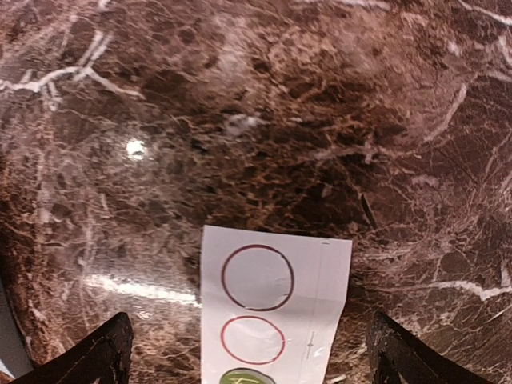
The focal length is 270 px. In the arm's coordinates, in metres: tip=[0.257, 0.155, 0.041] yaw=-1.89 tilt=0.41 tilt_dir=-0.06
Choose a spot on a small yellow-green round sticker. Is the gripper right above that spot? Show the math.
Small yellow-green round sticker: at (241, 375)
Going straight down, the gripper lands at: (256, 300)
Error right in the picture ≈ -0.009 m
Error up in the picture ≈ -0.049 m
Picture right, in the arm's axes = (cos(yaw), sin(yaw)) = (cos(-1.89), sin(-1.89)) = (-0.314, -0.949)
Picture up, in the arm's axes = (-sin(yaw), cos(yaw)) = (0.949, -0.314)
Move = error right * picture right + error up * picture up = -0.009 * (-0.314, -0.949) + (-0.049) * (0.949, -0.314) = (-0.044, 0.024) m
Goal = tip + move = (0.257, 0.155) + (-0.044, 0.024) = (0.213, 0.179) m
Distance to move = sqrt((-0.044)^2 + 0.024^2) = 0.050 m
Lined up (within 0.02 m)? 0.050 >= 0.02, so no
